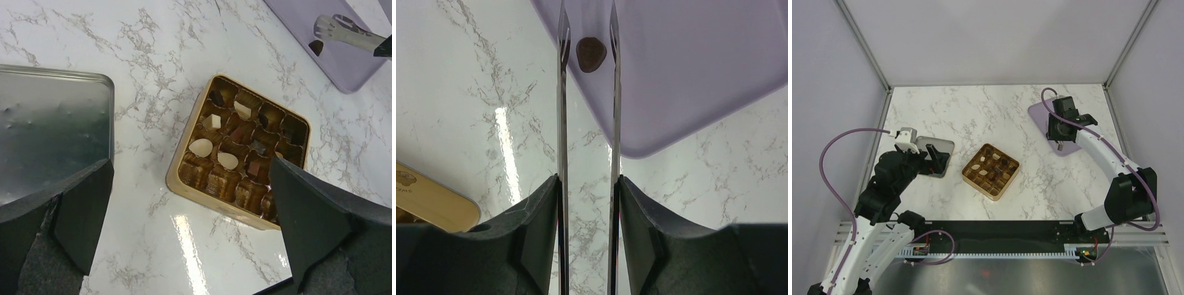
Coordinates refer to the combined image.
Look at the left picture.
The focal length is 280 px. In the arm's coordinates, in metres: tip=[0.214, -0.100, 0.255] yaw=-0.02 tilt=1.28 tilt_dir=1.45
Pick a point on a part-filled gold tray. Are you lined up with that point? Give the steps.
Part-filled gold tray: pixel (173, 181)
Spot straight below the gripper: (134, 211)
Error right in the image ≈ 0.044 m
Error up in the image ≈ 0.036 m
Image right, in the arm's axes = (cos(yaw), sin(yaw)) = (cos(-0.02), sin(-0.02)) = (1.000, -0.020)
Image up, in the arm's axes = (-sin(yaw), cos(yaw)) = (0.020, 1.000)
Move = error right × image right + error up × image up = 0.044 × (1.000, -0.020) + 0.036 × (0.020, 1.000) = (0.045, 0.035) m
Target = tip + move = (0.214, -0.100) + (0.045, 0.035) = (0.259, -0.065) m
Distance to move = √(0.045² + 0.035²) = 0.057 m
Lined up (within 0.02 m)? 0.057 ≥ 0.02, so no
